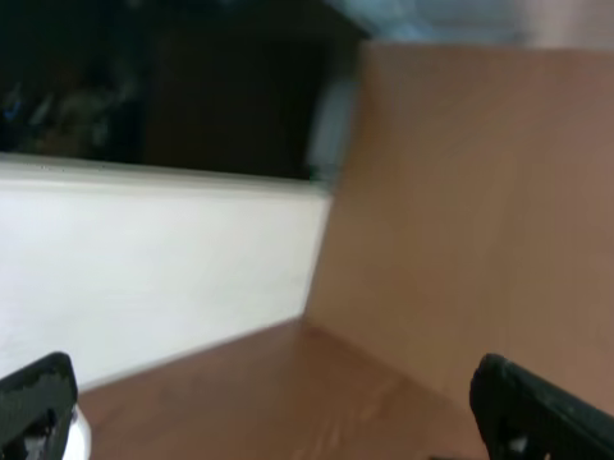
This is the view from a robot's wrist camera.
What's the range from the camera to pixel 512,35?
Approximately 105.0 centimeters.
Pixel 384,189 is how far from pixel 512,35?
Approximately 48.0 centimeters.
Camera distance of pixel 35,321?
Approximately 57.9 centimeters.
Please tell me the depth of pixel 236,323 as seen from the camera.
Approximately 99.9 centimeters.
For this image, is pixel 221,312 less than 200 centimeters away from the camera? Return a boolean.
True
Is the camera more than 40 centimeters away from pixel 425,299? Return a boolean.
True
